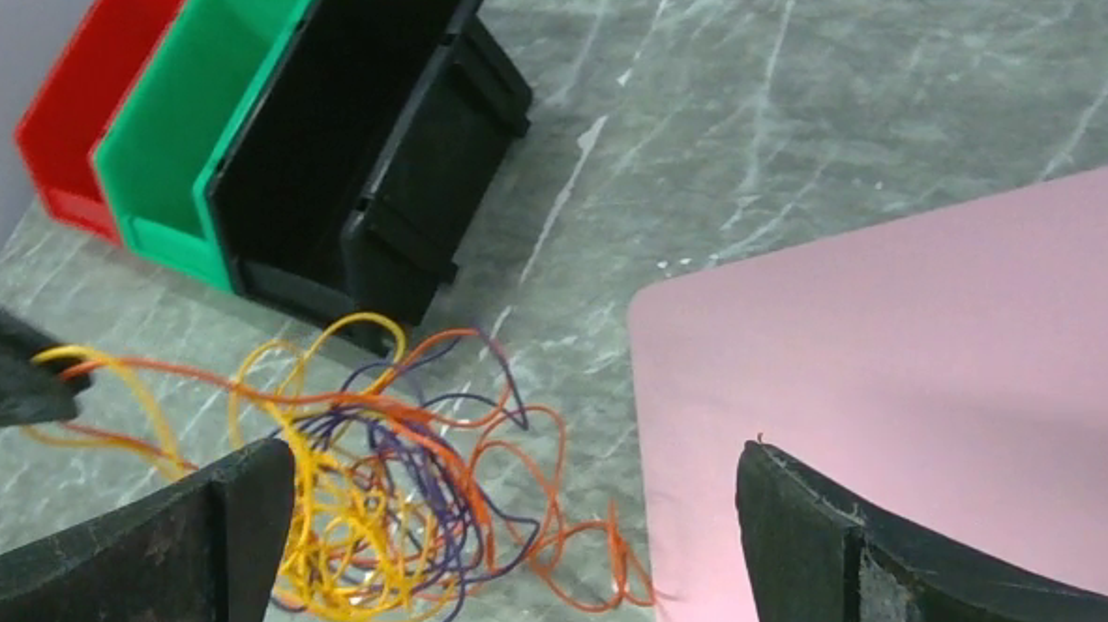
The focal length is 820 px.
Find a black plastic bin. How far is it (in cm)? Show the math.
Pixel: (321, 163)
Endpoints: (264, 89), (480, 196)
Apparent size = √((480 - 264)² + (196 - 89)²) = 241 px
Real size ≈ 12.9 cm
Depth = focal length · real size / apparent size = 820 · 12.9 / 241 = 43.9 cm
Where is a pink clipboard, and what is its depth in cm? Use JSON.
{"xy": [1005, 356], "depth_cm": 29.5}
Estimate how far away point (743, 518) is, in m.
0.143
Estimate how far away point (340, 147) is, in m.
0.478
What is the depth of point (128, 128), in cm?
49.5
